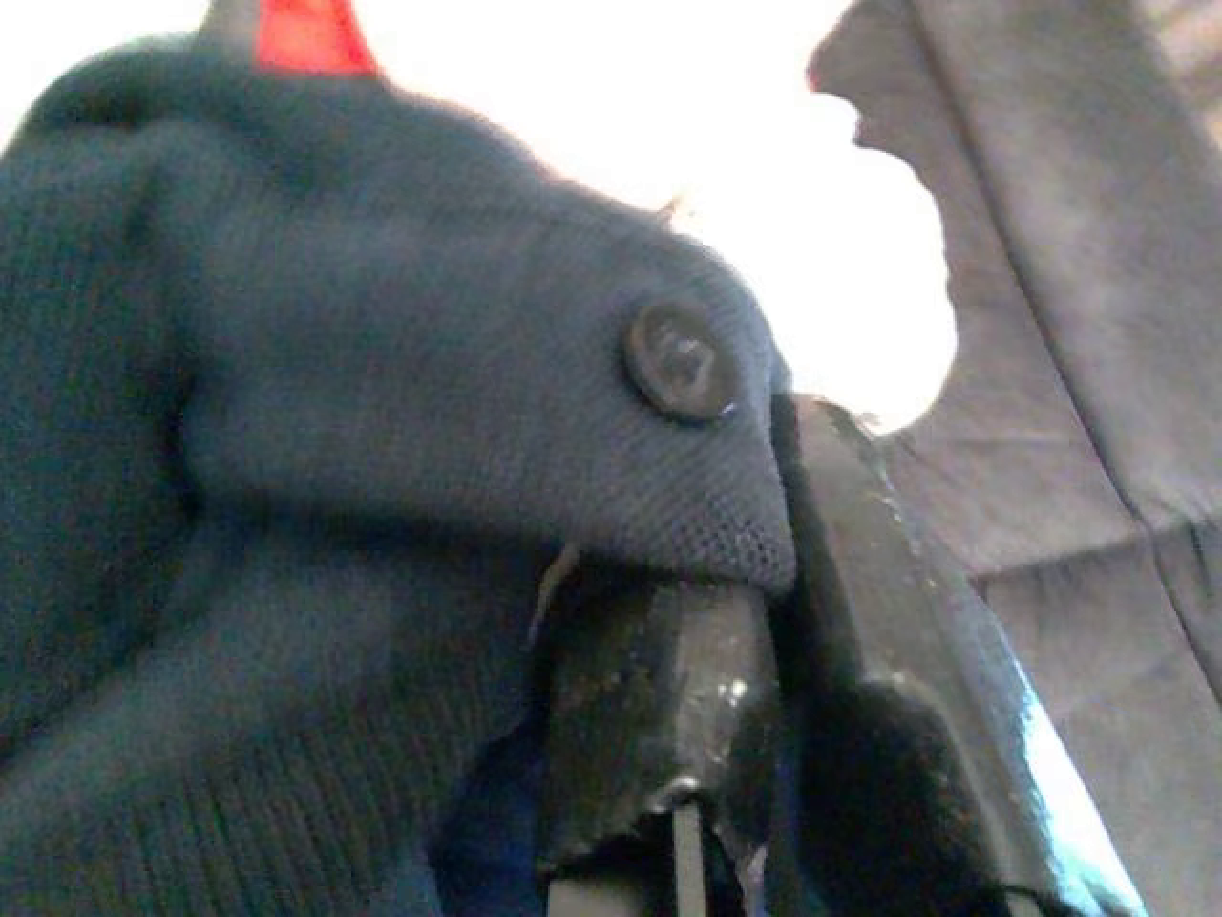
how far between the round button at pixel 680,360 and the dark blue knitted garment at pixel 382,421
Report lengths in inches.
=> Straight-line distance, the round button at pixel 680,360 to the dark blue knitted garment at pixel 382,421: 1.0 in.
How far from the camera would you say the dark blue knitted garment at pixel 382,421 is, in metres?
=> The dark blue knitted garment at pixel 382,421 is at a depth of 0.063 m.
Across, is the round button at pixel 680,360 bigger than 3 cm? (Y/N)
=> N.
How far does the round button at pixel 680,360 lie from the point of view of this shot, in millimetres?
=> The camera is separated from the round button at pixel 680,360 by 64 mm.
